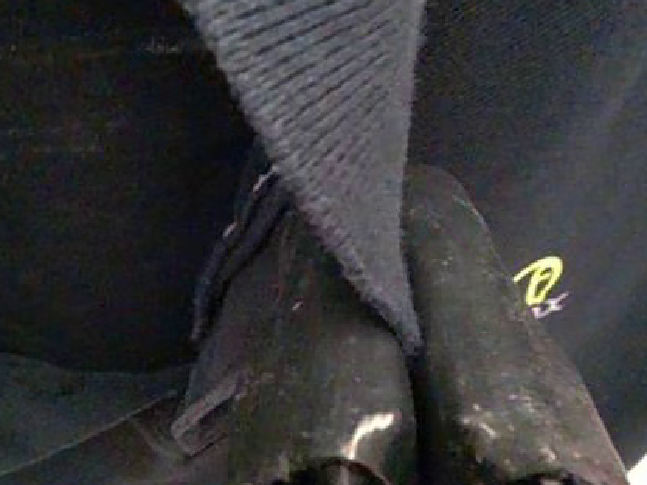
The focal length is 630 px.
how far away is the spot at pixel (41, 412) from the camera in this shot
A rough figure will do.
Approx. 14 cm

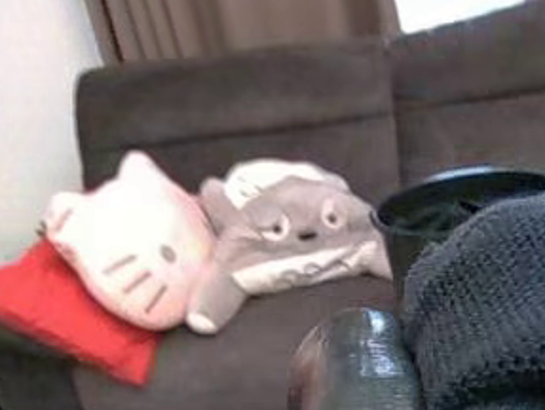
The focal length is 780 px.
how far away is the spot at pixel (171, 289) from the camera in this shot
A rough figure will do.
Approx. 144 cm

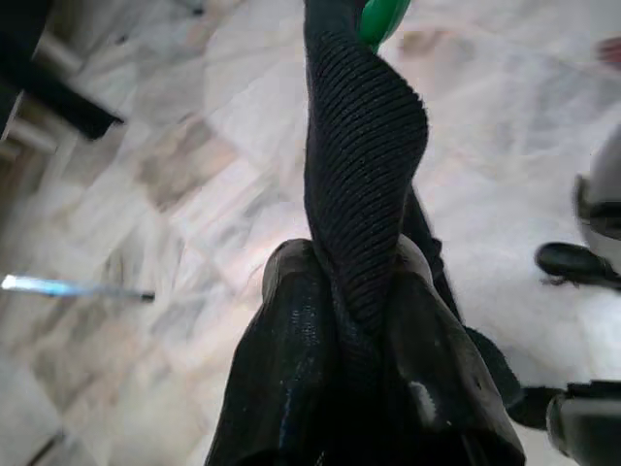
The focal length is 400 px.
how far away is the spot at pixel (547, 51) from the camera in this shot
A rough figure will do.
Approx. 89 cm

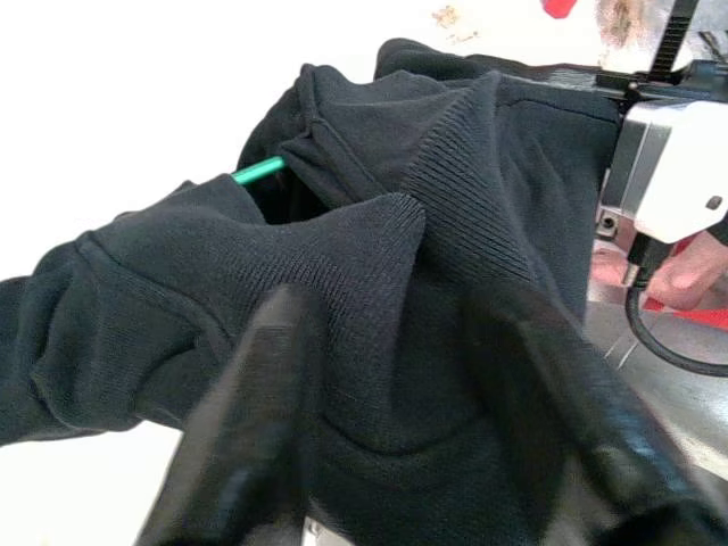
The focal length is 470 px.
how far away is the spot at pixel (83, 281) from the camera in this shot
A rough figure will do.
Approx. 14 cm

